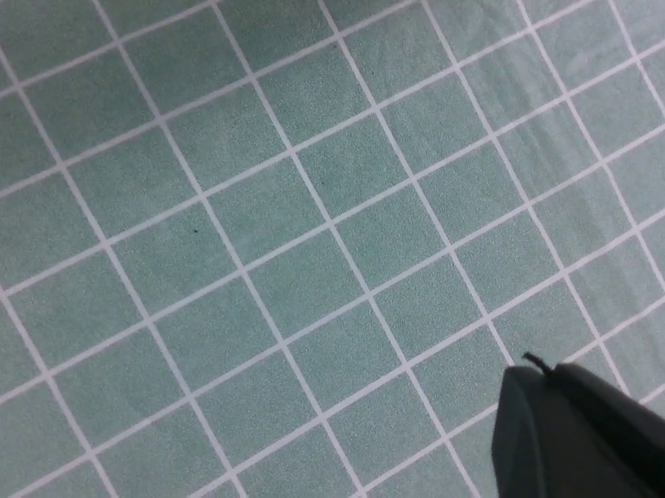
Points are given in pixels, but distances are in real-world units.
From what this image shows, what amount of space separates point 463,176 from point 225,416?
166mm

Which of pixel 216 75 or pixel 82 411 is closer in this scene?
pixel 82 411

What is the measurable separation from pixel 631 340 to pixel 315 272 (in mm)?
172

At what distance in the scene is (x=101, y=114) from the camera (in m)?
0.28

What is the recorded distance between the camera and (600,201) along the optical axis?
33.7 cm

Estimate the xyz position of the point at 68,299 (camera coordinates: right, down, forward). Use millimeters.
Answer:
(-117, 22, 272)

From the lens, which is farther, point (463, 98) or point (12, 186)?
point (463, 98)

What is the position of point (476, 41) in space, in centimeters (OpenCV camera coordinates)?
(7.4, -10.7, 32.8)

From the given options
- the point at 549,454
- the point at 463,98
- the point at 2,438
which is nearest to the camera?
the point at 549,454

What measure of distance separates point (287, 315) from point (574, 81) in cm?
19.6

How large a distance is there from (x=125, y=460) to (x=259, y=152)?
0.504 ft

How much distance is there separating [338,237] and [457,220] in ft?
0.20

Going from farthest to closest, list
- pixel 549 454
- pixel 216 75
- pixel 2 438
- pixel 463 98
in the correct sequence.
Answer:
pixel 463 98 > pixel 216 75 > pixel 2 438 > pixel 549 454

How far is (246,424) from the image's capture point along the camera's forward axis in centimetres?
28.7

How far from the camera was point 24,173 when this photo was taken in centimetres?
27.2

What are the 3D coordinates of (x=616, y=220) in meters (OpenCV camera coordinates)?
(0.149, -0.015, 0.338)

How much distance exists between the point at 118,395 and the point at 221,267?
7.3cm

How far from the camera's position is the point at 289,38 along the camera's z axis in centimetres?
30.5

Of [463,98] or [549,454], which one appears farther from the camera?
[463,98]

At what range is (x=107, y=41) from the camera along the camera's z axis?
285 millimetres

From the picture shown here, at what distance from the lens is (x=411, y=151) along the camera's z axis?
0.32 meters

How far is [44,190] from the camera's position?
0.27 meters

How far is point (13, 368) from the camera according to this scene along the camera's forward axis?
266 millimetres
